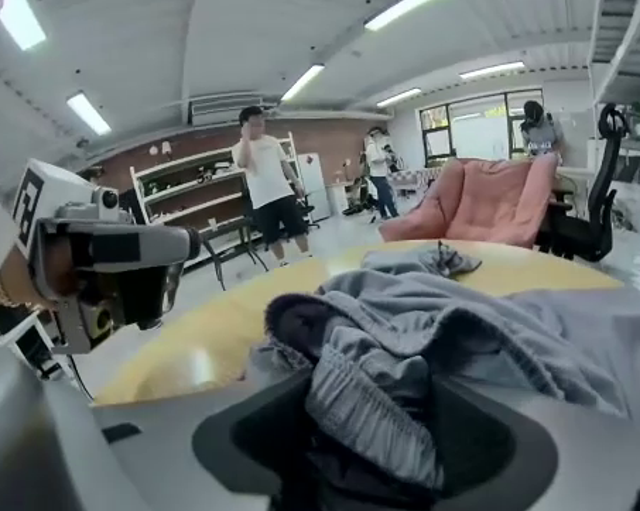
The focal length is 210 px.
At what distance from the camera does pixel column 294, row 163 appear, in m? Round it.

Estimated at 4.6 m.

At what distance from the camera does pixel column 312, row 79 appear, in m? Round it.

Estimated at 3.6 m.

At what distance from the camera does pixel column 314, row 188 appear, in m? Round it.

Estimated at 4.9 m.

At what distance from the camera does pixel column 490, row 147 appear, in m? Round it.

Estimated at 3.9 m.

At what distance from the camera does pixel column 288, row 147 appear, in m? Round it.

Estimated at 4.5 m.

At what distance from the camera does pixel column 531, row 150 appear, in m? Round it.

Estimated at 1.3 m.

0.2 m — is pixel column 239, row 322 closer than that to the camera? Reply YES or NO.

NO

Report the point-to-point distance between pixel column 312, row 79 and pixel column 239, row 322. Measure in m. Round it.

I get 4.9 m.

